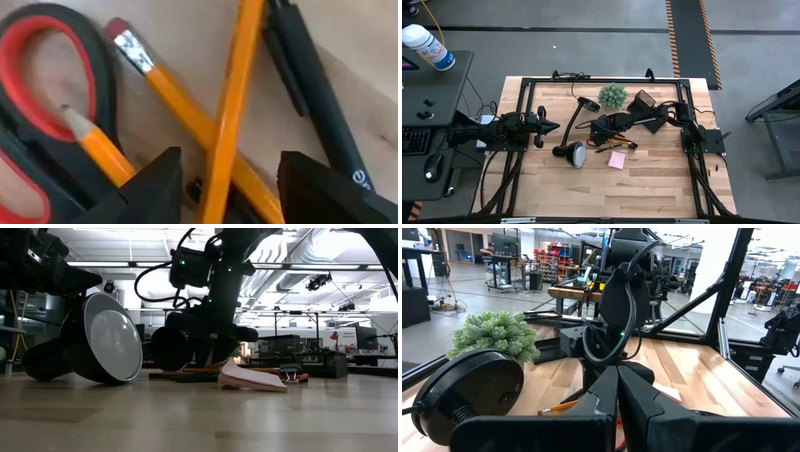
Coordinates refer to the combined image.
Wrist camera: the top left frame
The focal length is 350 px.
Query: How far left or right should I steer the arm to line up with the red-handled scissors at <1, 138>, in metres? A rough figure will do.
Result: Left 0.08 metres
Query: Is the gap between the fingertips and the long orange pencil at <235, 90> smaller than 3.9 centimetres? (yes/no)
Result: Yes
